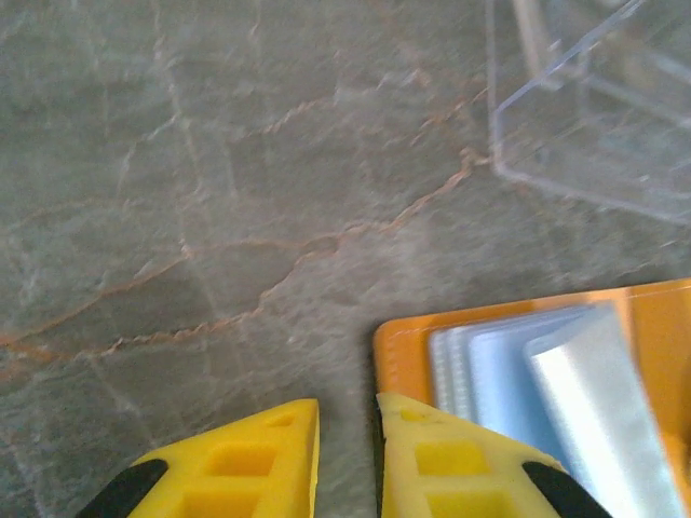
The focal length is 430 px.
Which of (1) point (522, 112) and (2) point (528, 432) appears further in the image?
(1) point (522, 112)

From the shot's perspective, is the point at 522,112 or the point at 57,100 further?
the point at 522,112

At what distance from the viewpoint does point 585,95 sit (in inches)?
6.45

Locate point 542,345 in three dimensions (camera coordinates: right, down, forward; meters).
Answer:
(0.051, 0.021, 0.106)

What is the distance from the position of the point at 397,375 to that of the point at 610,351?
0.060m

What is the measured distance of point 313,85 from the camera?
0.112m

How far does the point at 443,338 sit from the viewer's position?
4.35 inches

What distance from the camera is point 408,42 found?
5.07 inches

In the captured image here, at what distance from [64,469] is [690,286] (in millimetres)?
212

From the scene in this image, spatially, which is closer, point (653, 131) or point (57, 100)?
point (57, 100)

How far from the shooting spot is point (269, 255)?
10.1cm

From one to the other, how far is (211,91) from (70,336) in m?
0.062

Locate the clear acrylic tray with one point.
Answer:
[588,108]

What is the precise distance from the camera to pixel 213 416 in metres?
0.091

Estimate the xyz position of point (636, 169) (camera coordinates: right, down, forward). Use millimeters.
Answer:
(122, -37, 173)

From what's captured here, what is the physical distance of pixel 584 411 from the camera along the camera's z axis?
4.05 inches

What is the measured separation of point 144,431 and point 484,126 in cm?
12.8

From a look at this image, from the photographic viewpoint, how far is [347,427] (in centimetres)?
10.4
